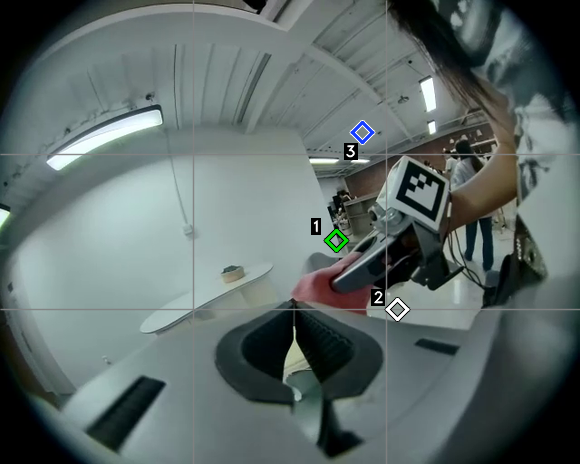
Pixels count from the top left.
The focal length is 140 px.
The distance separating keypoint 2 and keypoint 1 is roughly 1.39 m.
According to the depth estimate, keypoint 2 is 1.25 m from the camera.
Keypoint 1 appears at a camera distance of 2.30 m.
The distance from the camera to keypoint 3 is 2.80 m.
